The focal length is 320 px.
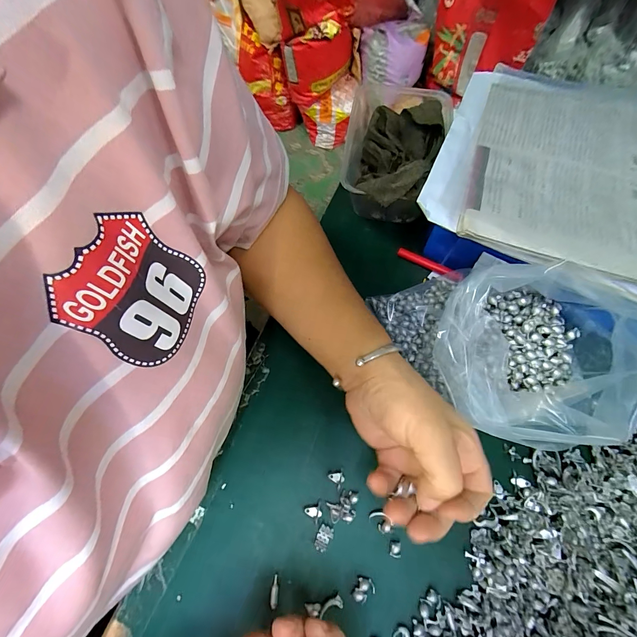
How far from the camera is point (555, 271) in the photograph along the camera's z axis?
22.8 cm

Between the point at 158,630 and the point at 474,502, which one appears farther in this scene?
the point at 158,630

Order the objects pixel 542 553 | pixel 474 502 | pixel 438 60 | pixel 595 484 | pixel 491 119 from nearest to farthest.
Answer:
pixel 474 502
pixel 542 553
pixel 595 484
pixel 491 119
pixel 438 60

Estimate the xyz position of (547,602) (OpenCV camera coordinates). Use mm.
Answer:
(157, 195, 218)

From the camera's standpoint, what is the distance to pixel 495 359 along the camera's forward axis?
0.262m

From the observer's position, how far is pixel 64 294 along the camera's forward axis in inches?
4.63

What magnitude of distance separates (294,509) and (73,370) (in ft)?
0.665

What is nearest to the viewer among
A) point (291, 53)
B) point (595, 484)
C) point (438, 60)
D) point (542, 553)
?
point (542, 553)

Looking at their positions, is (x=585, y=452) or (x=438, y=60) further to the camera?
(x=438, y=60)

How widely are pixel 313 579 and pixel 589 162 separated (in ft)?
1.331

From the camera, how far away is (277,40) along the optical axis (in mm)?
1427

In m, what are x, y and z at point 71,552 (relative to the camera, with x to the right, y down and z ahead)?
(-0.114, 0.108, 0.147)

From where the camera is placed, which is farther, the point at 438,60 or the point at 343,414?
the point at 438,60

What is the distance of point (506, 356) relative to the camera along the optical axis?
259 mm

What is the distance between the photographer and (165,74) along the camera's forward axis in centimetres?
11.9

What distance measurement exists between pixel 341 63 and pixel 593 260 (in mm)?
1517

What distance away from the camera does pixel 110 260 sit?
0.400 ft

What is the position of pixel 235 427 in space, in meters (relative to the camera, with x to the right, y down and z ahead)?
(-0.075, 0.098, 0.285)

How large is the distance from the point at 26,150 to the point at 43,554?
166 mm

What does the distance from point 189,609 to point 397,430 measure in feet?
0.700

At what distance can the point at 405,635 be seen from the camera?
0.230 metres

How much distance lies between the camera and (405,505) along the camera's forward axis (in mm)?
208

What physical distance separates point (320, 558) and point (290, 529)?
3.1 centimetres
